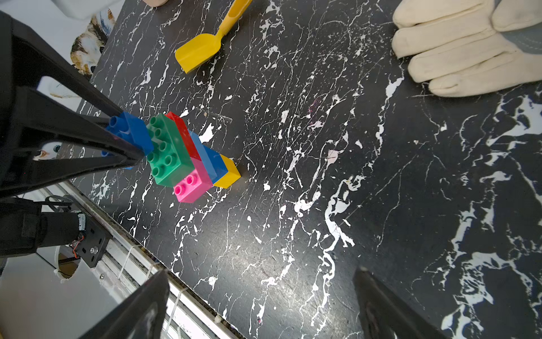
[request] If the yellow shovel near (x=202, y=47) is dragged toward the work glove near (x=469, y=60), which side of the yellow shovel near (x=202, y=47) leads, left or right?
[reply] right
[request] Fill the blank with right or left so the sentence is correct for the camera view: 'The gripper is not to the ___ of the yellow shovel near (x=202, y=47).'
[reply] left
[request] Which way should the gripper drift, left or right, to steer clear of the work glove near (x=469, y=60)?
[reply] left
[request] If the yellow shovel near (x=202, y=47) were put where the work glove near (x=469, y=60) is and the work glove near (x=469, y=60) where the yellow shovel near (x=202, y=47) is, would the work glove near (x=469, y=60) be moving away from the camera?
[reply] yes
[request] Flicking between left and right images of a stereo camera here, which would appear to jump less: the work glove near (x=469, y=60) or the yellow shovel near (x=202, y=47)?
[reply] the yellow shovel
